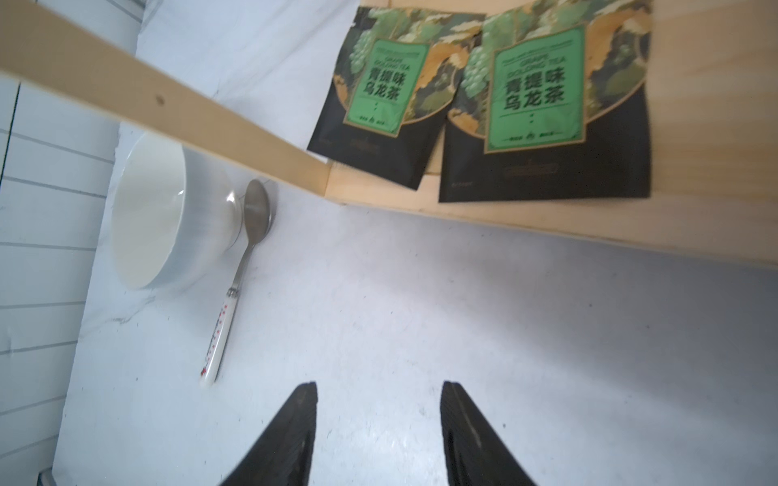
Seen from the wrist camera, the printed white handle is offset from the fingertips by 139 millimeters left.
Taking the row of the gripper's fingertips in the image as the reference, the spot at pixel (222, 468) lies below it.
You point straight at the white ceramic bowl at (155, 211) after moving 196 millimeters left and 6 millimeters up.
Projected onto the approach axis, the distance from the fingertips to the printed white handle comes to 112 millimeters.
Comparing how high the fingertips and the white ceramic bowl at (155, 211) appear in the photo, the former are lower.
